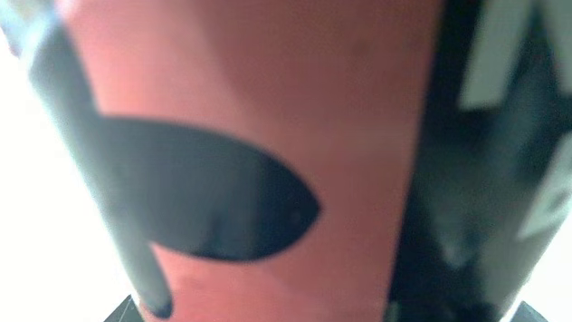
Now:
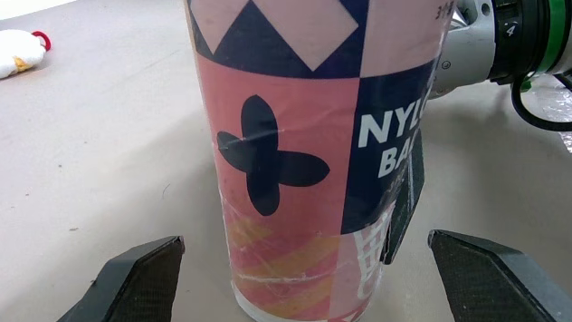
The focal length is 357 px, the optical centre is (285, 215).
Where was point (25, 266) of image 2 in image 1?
out of view
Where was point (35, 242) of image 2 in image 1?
out of view
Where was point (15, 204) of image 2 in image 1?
out of view
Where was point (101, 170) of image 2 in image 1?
out of view
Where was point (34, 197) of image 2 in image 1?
out of view
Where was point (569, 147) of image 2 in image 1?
out of view
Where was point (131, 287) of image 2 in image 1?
on the gripper
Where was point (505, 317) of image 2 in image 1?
on the gripper
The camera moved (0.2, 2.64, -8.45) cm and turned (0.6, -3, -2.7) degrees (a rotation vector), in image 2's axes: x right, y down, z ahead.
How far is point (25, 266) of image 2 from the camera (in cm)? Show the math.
In image 1: out of view, so can't triangulate
Depth by eye ≈ 15.6 cm
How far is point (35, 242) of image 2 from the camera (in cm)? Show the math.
In image 1: out of view, so can't triangulate
Depth by eye ≈ 16.8 cm
